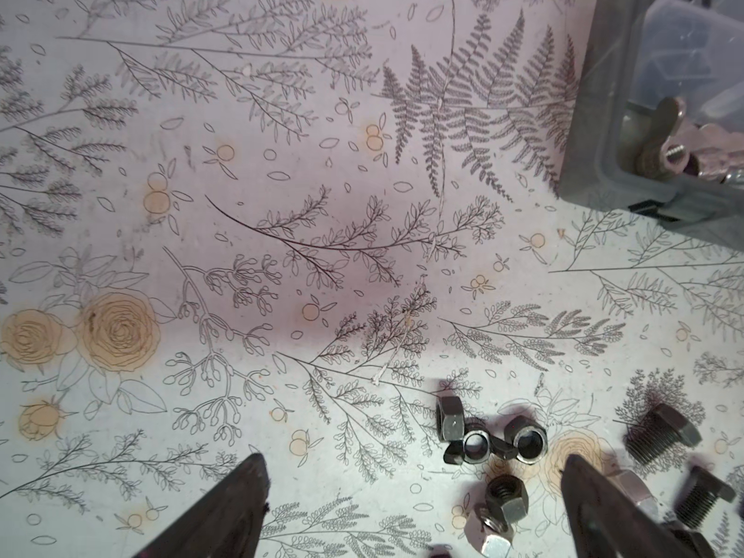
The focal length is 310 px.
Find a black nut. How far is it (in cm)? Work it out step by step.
Pixel: (504, 493)
Endpoints: (488, 509), (526, 490)
Span in the image = √((526 − 488)² + (509 − 490)²) = 42 px
Physical span ≈ 2.2 cm
Distance = focal length × physical span / span in the image = 310 × 2.2 / 42 = 16.2 cm
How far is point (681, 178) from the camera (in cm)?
13.8
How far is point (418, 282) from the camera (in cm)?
17.8
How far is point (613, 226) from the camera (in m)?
0.19
